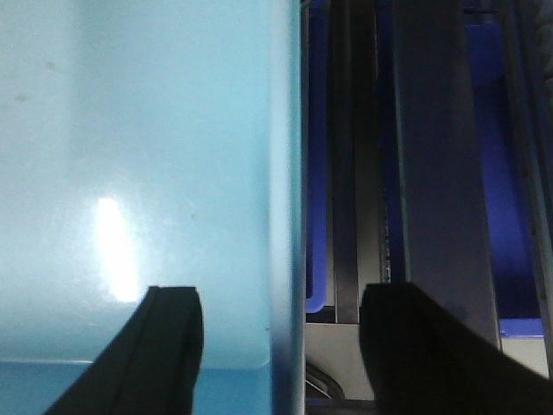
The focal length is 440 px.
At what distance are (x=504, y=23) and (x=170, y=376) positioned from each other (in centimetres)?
28.9

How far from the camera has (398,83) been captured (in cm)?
22.5

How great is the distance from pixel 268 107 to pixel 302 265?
9.3 centimetres

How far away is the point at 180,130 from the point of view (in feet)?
0.65

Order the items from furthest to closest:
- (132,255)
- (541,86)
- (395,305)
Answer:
1. (541,86)
2. (132,255)
3. (395,305)

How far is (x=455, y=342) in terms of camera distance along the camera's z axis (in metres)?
0.08

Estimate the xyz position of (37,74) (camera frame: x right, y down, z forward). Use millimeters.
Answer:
(-107, -60, 199)

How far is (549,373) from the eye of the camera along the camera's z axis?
0.22 metres

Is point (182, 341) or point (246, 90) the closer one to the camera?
point (182, 341)

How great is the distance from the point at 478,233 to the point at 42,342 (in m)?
0.20

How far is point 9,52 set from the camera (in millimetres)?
198

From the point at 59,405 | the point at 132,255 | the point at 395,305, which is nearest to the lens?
the point at 59,405

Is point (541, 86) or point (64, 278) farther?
point (541, 86)

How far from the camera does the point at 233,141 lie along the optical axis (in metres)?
0.20

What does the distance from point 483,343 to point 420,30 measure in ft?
0.63

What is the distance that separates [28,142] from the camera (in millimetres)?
198

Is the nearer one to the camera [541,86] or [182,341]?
[182,341]

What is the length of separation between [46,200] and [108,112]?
4.8 centimetres

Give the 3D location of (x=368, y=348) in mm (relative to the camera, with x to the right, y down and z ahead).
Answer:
(20, 31, 99)

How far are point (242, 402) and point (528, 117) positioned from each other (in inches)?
8.61

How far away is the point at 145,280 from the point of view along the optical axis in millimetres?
197

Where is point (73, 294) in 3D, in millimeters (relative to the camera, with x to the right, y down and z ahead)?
(-89, 38, 197)

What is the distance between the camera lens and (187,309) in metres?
0.10
